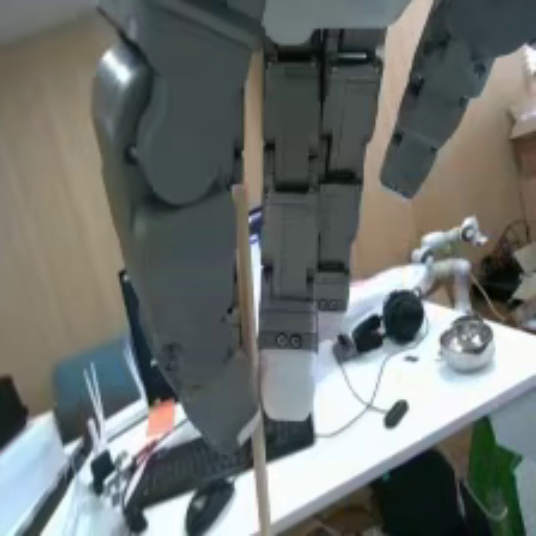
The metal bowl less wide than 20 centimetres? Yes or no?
Yes.

